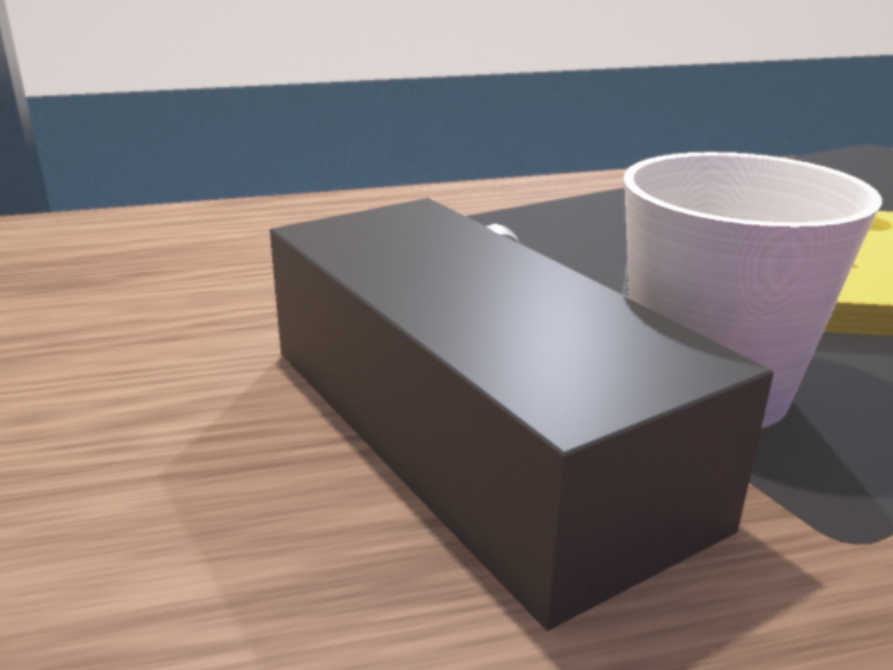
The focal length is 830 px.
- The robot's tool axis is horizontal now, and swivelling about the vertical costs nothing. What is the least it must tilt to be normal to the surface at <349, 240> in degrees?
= 90
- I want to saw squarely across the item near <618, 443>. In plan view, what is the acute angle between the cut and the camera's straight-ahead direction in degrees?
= 57
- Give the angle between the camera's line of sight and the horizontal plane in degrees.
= 27
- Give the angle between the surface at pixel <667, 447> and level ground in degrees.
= 90
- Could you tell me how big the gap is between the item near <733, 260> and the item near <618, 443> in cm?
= 2.2
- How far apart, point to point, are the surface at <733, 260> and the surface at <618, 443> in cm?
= 10.1
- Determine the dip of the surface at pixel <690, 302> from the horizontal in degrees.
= 81
